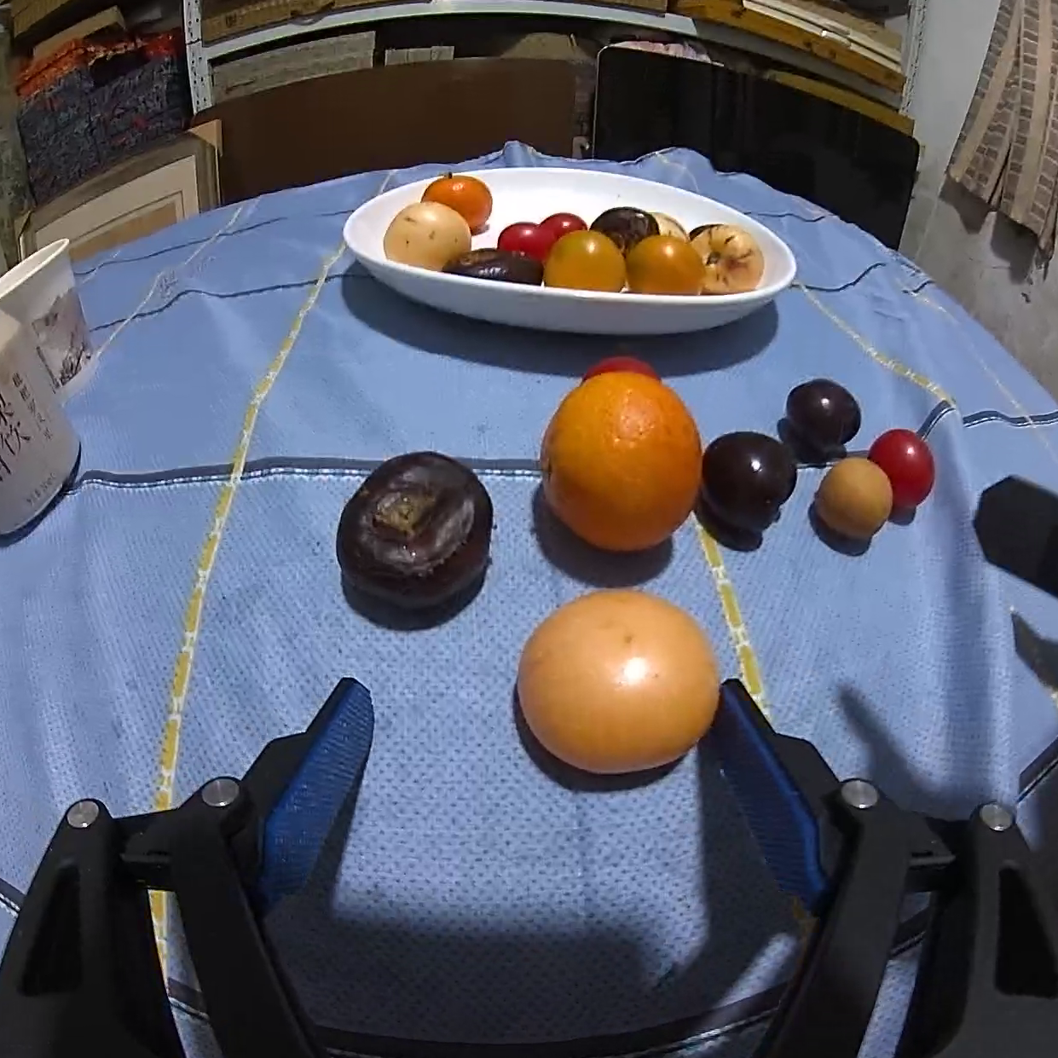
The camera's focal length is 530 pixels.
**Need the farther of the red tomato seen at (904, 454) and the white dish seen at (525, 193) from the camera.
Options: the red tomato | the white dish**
the white dish

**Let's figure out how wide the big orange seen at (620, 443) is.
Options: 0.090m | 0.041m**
0.041m

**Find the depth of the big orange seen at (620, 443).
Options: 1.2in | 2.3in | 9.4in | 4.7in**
4.7in

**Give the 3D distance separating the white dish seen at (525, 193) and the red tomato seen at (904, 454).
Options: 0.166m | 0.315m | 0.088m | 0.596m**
0.315m

